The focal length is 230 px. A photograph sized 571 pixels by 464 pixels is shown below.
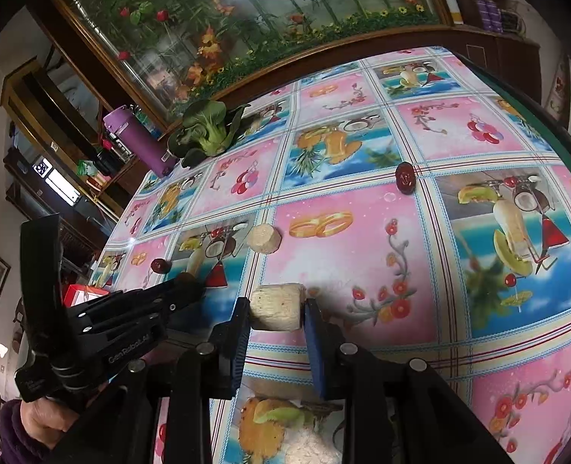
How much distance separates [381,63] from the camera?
0.319m

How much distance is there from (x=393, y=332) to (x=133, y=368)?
0.128 m

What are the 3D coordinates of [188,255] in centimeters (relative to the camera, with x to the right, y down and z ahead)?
(-11.1, 2.6, 24.8)

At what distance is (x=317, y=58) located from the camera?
887 mm

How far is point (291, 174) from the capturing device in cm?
24.5

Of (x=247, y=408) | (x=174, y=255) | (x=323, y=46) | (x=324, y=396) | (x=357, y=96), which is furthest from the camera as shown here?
(x=323, y=46)

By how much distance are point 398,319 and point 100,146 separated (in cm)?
239.6

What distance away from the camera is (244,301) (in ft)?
0.368

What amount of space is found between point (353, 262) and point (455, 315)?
0.254ft

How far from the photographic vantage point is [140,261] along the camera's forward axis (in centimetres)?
30.6

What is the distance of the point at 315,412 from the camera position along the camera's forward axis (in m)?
0.102

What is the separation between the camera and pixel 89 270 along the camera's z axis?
9.118 ft

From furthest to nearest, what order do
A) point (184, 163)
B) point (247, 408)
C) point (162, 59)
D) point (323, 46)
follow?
point (162, 59)
point (323, 46)
point (184, 163)
point (247, 408)

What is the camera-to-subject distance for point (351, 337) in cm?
12.3

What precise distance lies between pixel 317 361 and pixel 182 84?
59.64 inches

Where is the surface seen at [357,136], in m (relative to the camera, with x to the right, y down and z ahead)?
(0.081, -0.108, 0.239)

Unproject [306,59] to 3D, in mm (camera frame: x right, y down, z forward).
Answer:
(108, -836, 900)

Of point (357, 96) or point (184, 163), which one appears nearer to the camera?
point (357, 96)

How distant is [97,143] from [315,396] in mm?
2454

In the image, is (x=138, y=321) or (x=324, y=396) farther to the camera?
(x=138, y=321)

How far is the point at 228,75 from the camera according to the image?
105.2cm

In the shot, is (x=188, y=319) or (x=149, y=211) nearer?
(x=188, y=319)

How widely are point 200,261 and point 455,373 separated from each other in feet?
0.779
